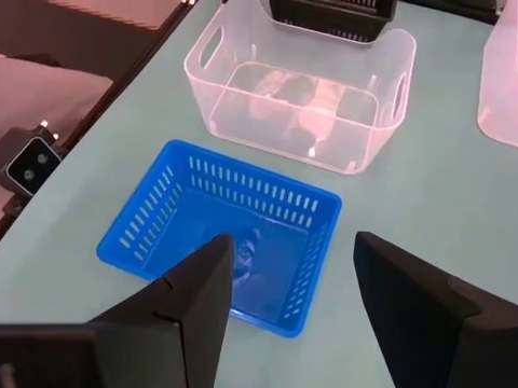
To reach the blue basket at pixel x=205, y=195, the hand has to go left.
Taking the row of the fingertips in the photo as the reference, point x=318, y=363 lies below it.
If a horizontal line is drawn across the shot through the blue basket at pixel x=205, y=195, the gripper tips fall below it.
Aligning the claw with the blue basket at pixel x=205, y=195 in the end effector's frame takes 7.2 cm left and 6.3 cm down.
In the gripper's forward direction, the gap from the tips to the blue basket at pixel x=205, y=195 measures 21.5 cm.
